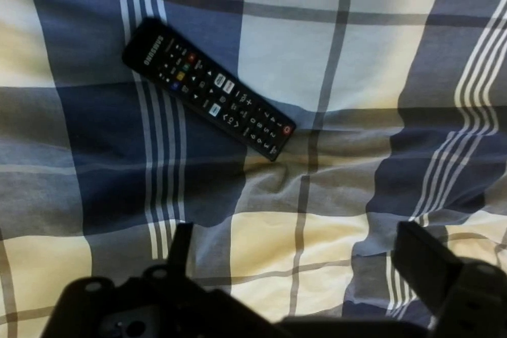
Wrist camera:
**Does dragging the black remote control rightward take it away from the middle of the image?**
no

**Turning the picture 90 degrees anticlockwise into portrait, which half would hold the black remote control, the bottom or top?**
bottom

